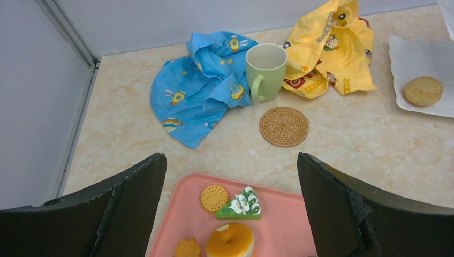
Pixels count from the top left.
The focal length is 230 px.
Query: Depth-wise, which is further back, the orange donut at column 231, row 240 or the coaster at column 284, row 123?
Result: coaster
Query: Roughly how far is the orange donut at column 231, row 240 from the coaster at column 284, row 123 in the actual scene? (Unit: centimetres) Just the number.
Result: 25.2
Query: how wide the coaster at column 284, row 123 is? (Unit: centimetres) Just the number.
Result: 9.8
